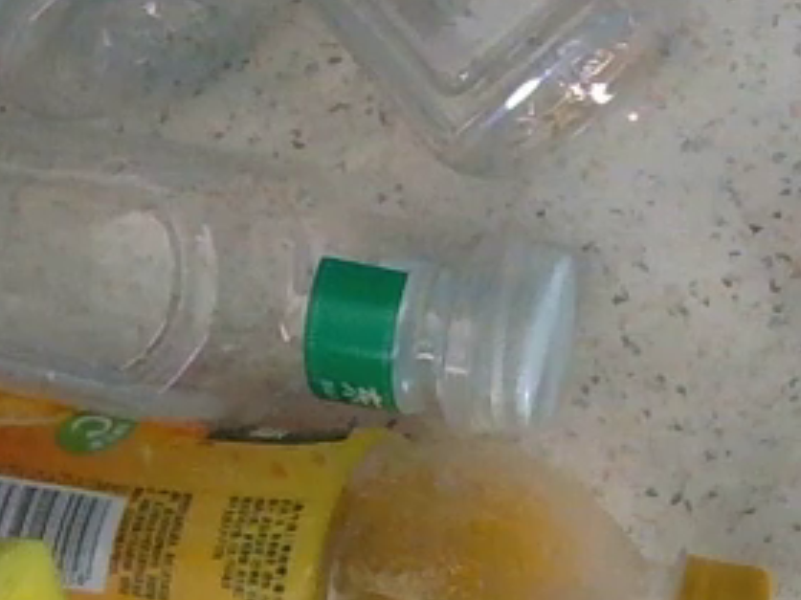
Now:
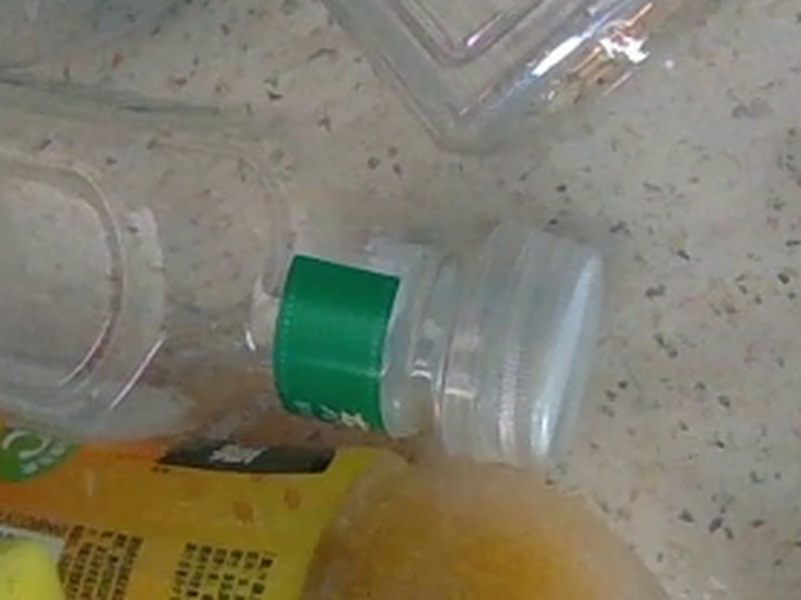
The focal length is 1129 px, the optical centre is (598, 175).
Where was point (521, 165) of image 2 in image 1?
[506, 196]
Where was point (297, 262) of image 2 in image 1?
[323, 263]
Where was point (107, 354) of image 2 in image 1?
[166, 342]
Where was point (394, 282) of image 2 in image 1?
[402, 278]
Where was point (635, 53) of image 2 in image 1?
[600, 96]
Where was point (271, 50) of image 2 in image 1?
[296, 106]
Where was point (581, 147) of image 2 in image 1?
[556, 179]
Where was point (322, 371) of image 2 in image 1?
[344, 356]
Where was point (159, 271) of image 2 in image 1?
[212, 269]
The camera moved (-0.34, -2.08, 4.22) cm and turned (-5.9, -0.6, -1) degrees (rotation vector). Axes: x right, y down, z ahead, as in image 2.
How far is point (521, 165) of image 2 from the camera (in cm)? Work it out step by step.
Same point in image 1: (506, 196)
Lens distortion: small
Without the rotation = (506, 196) rotated by (5.9, 0.6, 1) degrees = (518, 78)
Parallax in y = 78 − 165 = -87 px
Pixels from centre = 78 − 175 = -97 px
Depth = (focal length × move down − pixels from centre × move ahead) / parallax = (1129 × (-2.08) − (-97) × 4.22) / (-87) = (-2348.32 − (-409.34)) / (-87) = -1938.98 / (-87) = 22.3 cm
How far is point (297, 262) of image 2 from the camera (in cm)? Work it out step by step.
Same point in image 1: (323, 263)
Lens distortion: small
Without the rotation = (323, 263) rotated by (5.9, 0.6, 1) degrees = (336, 142)
Parallax in y = 142 − 262 = -120 px
Pixels from centre = 142 − 175 = -33 px
Depth = (focal length × move down − pixels from centre × move ahead) / parallax = (1129 × (-2.08) − (-33) × 4.22) / (-120) = (-2348.32 − (-139.26)) / (-120) = -2209.06 / (-120) = 18.4 cm
